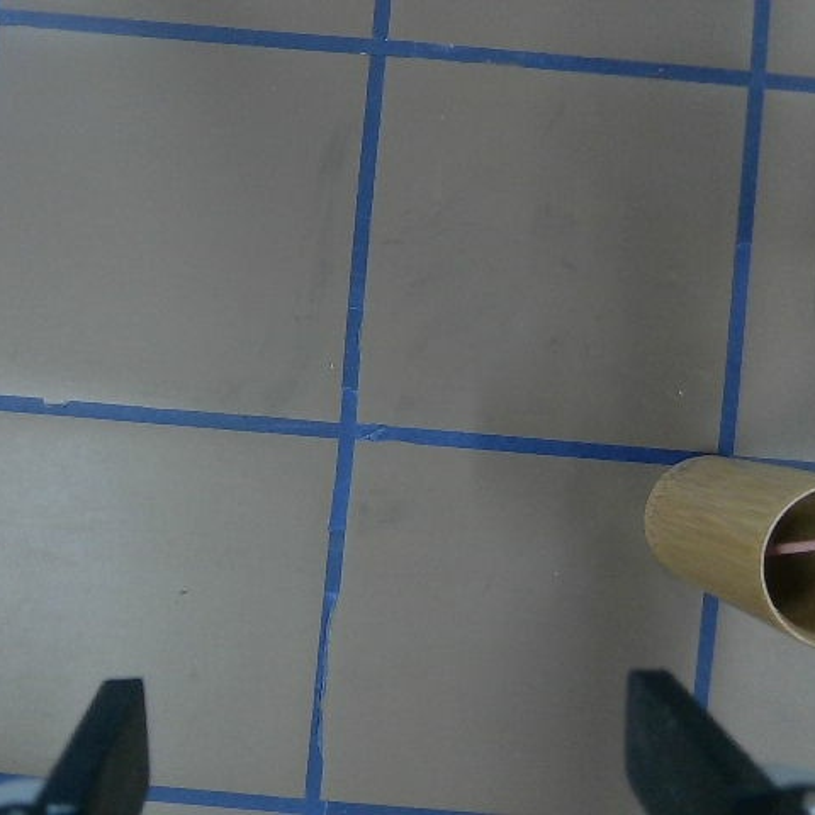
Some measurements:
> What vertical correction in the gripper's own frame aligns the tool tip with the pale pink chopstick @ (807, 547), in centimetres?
Down 4.3 cm.
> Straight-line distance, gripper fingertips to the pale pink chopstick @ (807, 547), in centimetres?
Approximately 35.0 cm.
